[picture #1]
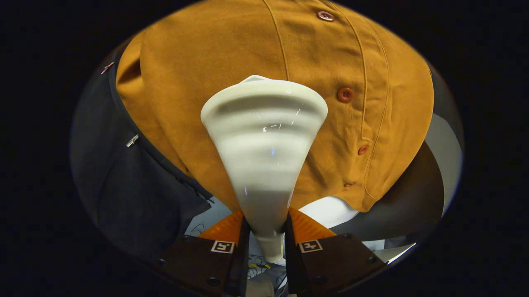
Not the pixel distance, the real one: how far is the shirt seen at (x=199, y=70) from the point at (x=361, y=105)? 149mm
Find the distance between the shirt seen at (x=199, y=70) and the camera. 80mm
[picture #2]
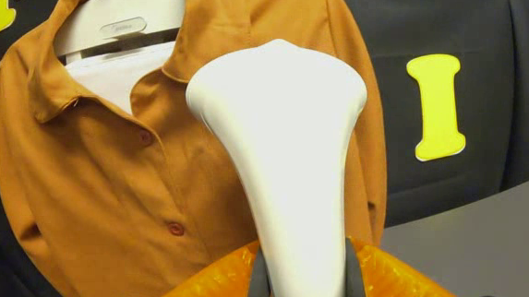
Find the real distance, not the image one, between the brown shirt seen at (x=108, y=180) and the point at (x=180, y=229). 82mm
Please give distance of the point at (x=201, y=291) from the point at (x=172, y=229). 170mm
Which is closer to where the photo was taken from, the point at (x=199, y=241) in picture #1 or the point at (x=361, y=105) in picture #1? the point at (x=199, y=241) in picture #1
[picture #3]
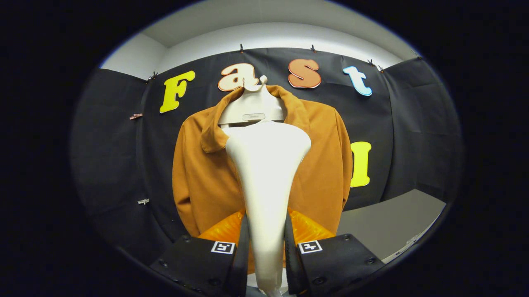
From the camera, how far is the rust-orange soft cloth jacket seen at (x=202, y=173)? 264mm
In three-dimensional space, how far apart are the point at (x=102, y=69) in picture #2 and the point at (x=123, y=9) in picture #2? 69mm
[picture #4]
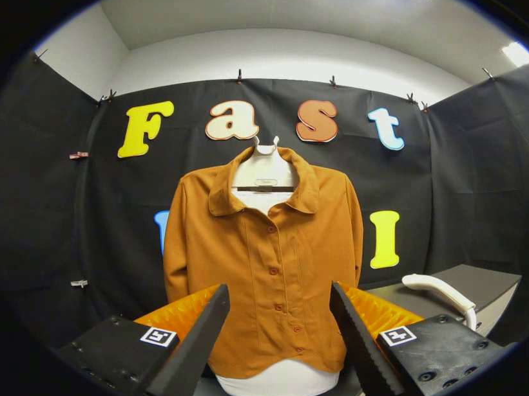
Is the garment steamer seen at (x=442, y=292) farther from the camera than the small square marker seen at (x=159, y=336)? yep
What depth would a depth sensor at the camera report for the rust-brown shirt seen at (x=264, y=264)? 396mm
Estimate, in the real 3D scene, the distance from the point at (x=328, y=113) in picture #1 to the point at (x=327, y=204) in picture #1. 184mm
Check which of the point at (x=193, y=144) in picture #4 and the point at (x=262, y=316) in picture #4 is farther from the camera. the point at (x=193, y=144) in picture #4
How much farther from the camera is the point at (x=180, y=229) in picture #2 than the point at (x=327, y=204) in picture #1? 47mm
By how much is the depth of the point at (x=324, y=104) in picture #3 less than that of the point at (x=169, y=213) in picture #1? 418mm
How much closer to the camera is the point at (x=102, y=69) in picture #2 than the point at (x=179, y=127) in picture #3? 411mm
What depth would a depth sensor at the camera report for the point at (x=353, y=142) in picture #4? 938mm
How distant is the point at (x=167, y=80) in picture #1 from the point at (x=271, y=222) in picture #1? 177mm
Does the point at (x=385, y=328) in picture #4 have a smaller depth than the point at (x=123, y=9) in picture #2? yep
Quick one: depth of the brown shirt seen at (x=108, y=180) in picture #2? 248mm
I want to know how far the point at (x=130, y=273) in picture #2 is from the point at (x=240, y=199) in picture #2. 162mm
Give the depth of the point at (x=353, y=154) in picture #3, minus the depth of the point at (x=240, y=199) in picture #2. 464mm
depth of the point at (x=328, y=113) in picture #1 108mm
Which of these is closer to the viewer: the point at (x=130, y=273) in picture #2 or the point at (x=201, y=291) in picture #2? the point at (x=201, y=291) in picture #2
